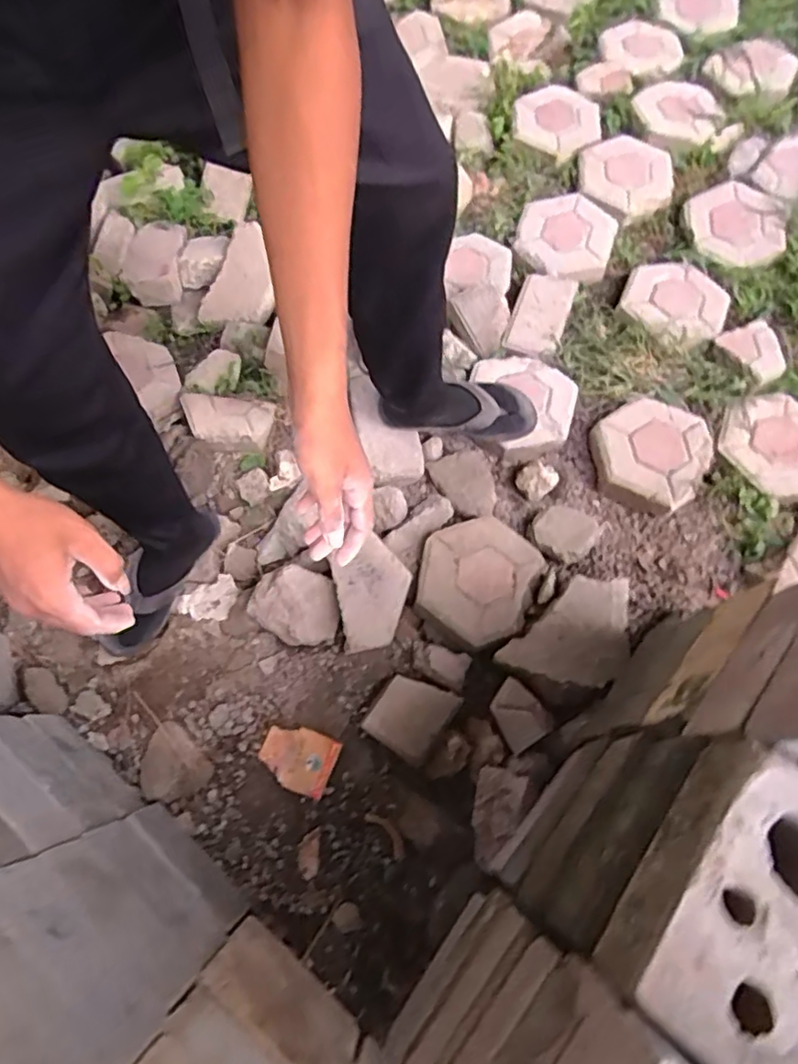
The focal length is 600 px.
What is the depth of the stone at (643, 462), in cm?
104.4
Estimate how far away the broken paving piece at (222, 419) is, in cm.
111.7
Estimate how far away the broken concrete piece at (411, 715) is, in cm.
89.6
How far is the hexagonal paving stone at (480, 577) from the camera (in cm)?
97.0
